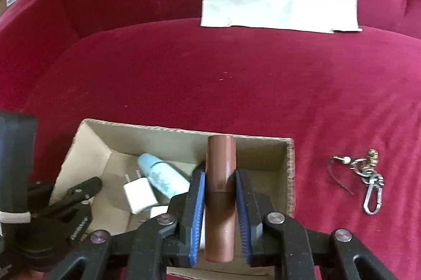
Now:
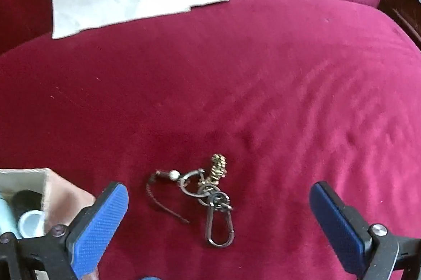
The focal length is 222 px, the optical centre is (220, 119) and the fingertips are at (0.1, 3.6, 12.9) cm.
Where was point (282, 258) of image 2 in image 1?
[401, 228]
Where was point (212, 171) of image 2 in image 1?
[370, 160]
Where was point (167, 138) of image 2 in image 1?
[336, 132]
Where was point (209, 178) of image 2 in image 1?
[369, 165]
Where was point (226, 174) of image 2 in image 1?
[377, 164]
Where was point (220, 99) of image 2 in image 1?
[369, 111]
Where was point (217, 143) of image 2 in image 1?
[370, 142]
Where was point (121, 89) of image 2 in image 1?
[294, 87]
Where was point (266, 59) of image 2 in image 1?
[394, 87]
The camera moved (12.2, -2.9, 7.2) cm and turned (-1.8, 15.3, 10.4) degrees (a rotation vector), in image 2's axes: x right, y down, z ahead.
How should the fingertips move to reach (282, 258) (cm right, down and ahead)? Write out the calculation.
In image 1: (401, 228)
Lens distortion: large, but it mostly cancels out here
Without the rotation = (401, 228) rotated by (1.8, -15.3, -10.4) degrees = (330, 179)
Disparity in y = 179 - 258 = -79 px
Pixels from centre = 179 - 119 = 60 px
Depth = (focal length * move down - pixels from centre * move ahead) / disparity = (222 * (-2.9) - 60 * 7.2) / (-79) = (-643.8 - 432) / (-79) = -1075.8 / (-79) = 13.6 cm
Right of the camera: about 4.7 cm
Down from the camera: about 10.4 cm
Offset = (right, down, depth) - fingertips = (4.7, 10.4, 13.6) - (0.1, 3.6, 12.9) = (4.6, 6.8, 0.7) cm
Is that point where the fingertips would close? no
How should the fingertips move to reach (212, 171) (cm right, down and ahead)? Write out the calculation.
In image 1: (370, 160)
Lens distortion: too large to triangulate
Estimated depth: about 17.6 cm
Right of the camera = (x - centre x) * depth / focal length = (212 - 220) * 17.6 / 222 = -0.6 cm
Down from the camera = (y - centre y) * depth / focal length = (171 - 119) * 17.6 / 222 = 4.1 cm
Offset = (right, down, depth) - fingertips = (-0.6, 4.1, 17.6) - (0.1, 3.6, 12.9) = (-0.7, 0.5, 4.7) cm
Is that point where the fingertips would close? no
